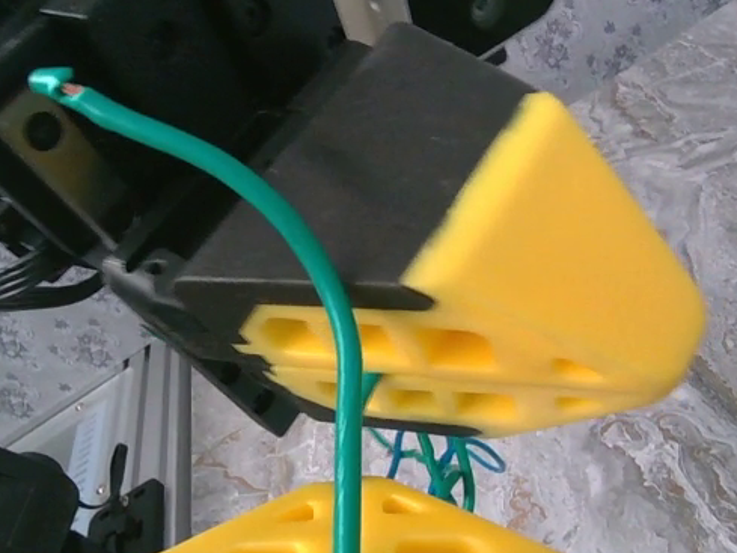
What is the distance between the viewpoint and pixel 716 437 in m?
0.282

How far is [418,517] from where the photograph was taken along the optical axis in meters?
0.077

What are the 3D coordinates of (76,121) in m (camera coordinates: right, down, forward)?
(-0.045, -0.024, 0.089)

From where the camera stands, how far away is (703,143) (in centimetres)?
42.7

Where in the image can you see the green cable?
(308,249)

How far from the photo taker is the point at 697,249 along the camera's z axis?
365 millimetres

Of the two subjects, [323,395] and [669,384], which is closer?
[669,384]

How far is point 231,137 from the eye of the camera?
10.6 centimetres

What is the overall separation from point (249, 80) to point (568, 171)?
2.33 inches

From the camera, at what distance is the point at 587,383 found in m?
0.077

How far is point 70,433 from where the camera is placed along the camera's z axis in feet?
1.947

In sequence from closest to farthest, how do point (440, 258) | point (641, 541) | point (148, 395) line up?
point (440, 258)
point (641, 541)
point (148, 395)

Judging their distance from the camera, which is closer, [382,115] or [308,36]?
[382,115]

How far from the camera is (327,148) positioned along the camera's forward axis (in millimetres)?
86

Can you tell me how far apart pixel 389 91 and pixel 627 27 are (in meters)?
0.618

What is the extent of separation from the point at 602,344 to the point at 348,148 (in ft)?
0.140

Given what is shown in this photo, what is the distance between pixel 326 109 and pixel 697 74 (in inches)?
19.80

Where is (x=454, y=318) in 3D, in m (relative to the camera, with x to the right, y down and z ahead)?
(0.010, 0.005, 0.072)
